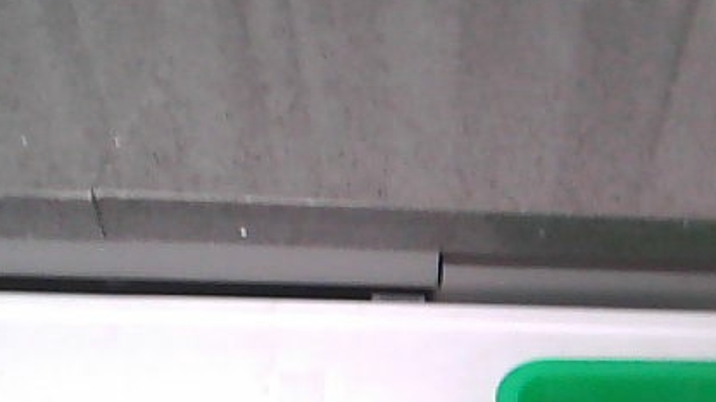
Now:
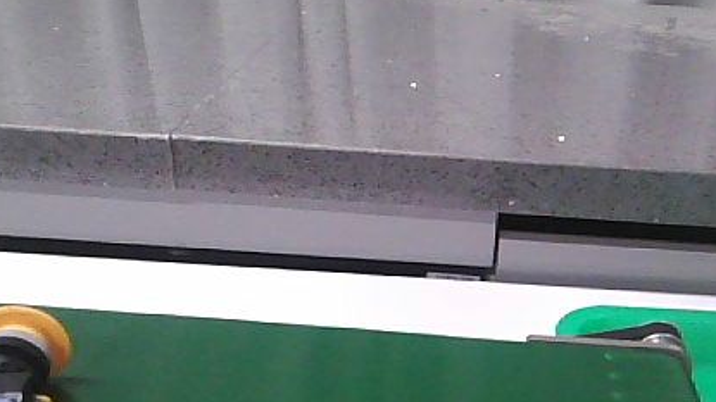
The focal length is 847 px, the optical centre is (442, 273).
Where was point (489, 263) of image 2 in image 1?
[433, 283]
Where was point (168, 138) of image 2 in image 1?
[91, 197]
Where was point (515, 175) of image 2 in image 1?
[456, 222]
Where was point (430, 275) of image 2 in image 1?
[374, 297]
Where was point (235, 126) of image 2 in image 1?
[162, 170]
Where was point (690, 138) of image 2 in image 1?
[637, 158]
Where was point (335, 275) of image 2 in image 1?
[279, 309]
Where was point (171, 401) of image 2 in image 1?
out of view
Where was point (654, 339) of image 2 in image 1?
out of view
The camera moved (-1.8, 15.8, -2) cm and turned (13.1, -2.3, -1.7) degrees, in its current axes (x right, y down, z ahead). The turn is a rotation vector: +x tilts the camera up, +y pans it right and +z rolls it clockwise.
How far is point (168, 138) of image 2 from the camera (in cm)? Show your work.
In image 1: (91, 197)
Lens distortion: small
Corrected for the turn = (91, 197) rotated by (-13.1, 2.3, 1.7) degrees = (128, 381)
Parallax in y = 381 - 138 = 243 px
Pixels from centre = 381 - 273 = 108 px
Depth = (focal length · move down - pixels from centre · move ahead) / parallax = (847 · 15.8 - 108 · (-2)) / 243 = (13382.6 - (-216)) / 243 = 13598.6 / 243 = 56.0 cm
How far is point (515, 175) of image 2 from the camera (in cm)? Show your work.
In image 1: (456, 222)
Lens distortion: small
Corrected for the turn = (456, 222) rotated by (-13.1, 2.3, 1.7) degrees = (489, 418)
Parallax in y = 418 - 175 = 243 px
Pixels from centre = 418 - 273 = 145 px
Depth = (focal length · move down - pixels from centre · move ahead) / parallax = (847 · 15.8 - 145 · (-2)) / 243 = (13382.6 - (-290)) / 243 = 13672.6 / 243 = 56.3 cm
